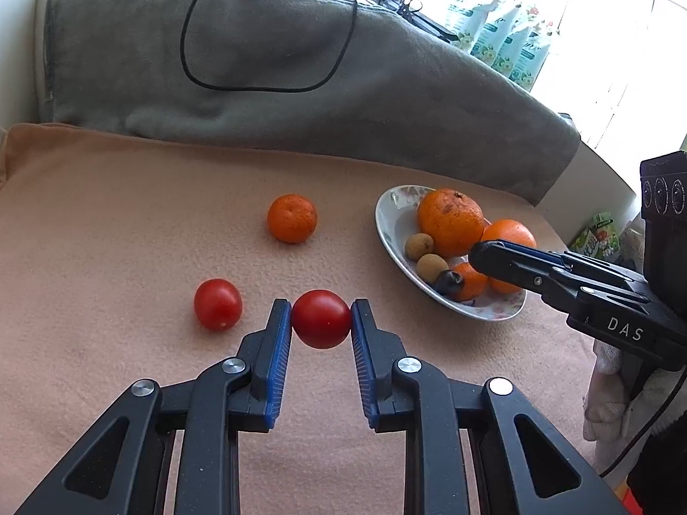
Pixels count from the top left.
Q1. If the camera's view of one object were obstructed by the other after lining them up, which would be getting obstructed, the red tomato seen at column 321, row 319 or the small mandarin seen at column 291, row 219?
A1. the small mandarin

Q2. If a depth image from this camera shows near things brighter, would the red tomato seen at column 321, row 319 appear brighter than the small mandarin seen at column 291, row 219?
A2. yes

